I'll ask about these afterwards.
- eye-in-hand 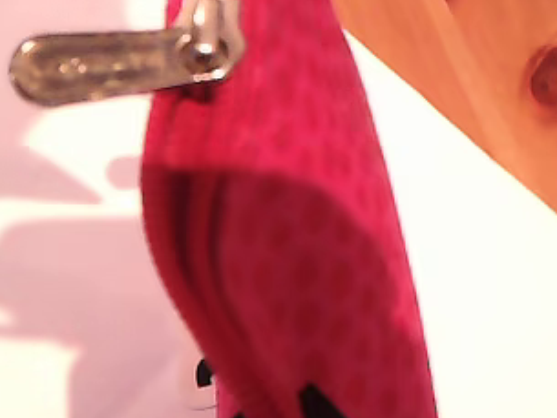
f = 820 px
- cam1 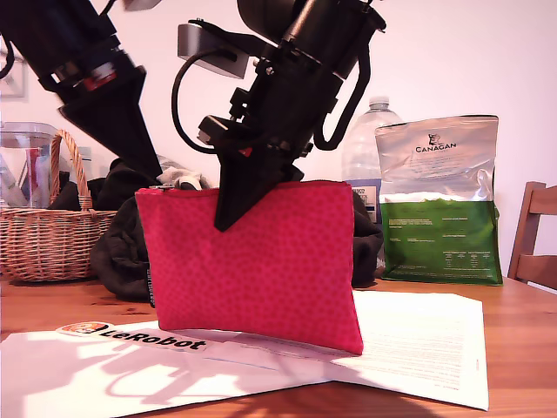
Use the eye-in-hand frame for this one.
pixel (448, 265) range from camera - 24.5cm
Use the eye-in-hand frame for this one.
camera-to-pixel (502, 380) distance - 23.6cm
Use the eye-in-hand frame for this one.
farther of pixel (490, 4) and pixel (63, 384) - pixel (490, 4)
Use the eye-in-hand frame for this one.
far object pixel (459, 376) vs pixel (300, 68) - pixel (459, 376)
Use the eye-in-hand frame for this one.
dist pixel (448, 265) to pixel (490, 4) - 9.0cm
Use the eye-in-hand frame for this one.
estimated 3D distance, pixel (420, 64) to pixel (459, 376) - 9.9cm
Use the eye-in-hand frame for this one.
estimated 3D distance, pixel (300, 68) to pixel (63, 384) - 13.9cm
